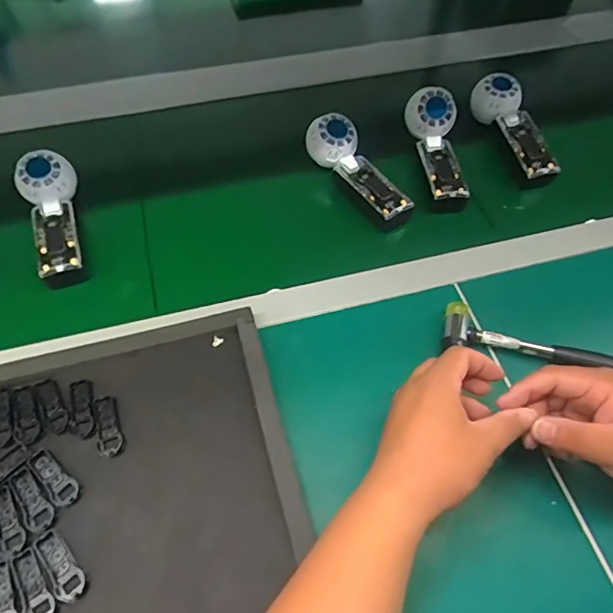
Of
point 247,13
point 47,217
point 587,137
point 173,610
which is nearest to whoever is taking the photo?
point 173,610

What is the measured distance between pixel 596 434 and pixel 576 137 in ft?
1.520

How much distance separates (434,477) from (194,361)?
0.245 metres

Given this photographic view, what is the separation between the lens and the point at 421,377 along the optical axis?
1.259 feet

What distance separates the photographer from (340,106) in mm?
871

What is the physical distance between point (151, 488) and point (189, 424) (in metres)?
0.061

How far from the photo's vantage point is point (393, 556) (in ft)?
1.015

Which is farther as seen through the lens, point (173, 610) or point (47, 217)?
point (47, 217)

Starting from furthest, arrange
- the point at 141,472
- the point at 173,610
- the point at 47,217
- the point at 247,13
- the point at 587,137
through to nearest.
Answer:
the point at 247,13
the point at 587,137
the point at 47,217
the point at 141,472
the point at 173,610

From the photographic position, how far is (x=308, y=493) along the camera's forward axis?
0.405 meters

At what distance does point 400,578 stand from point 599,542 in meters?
0.208

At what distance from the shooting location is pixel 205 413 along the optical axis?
0.442 meters

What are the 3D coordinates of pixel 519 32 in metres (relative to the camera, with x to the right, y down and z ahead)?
(0.361, -0.462, 0.824)

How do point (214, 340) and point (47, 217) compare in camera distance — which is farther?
point (47, 217)

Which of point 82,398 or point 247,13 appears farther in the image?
point 247,13

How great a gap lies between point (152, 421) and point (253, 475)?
0.106 metres

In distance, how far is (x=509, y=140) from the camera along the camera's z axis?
63.0 centimetres

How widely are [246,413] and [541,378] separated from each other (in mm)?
247

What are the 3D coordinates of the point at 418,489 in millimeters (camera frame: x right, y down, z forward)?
(75, 122, 327)

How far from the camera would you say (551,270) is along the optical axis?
1.804 ft

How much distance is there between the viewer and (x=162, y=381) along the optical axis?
1.502ft

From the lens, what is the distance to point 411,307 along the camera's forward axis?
0.523 meters

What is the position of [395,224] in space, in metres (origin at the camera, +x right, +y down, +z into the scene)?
(0.105, -0.097, 0.576)
